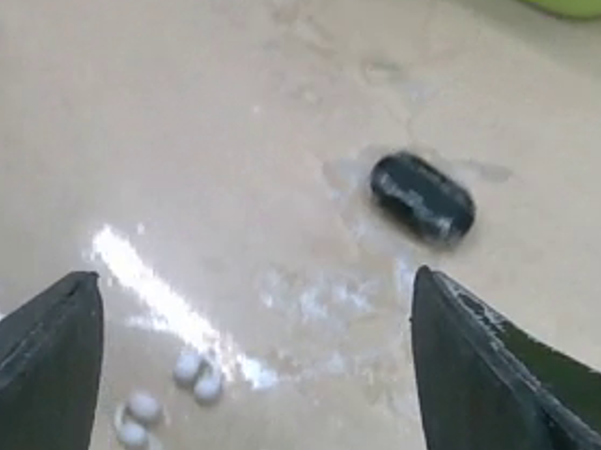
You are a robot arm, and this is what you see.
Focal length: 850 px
Question: Give me the longest visible dimension of the black pebble at pixel (410, 190). Give it in cm.
Answer: That's around 6.5 cm.

Question: Not the length, the width: how wide is the black pebble at pixel (410, 190) (cm)?
Answer: Somewhere near 3.8 cm.

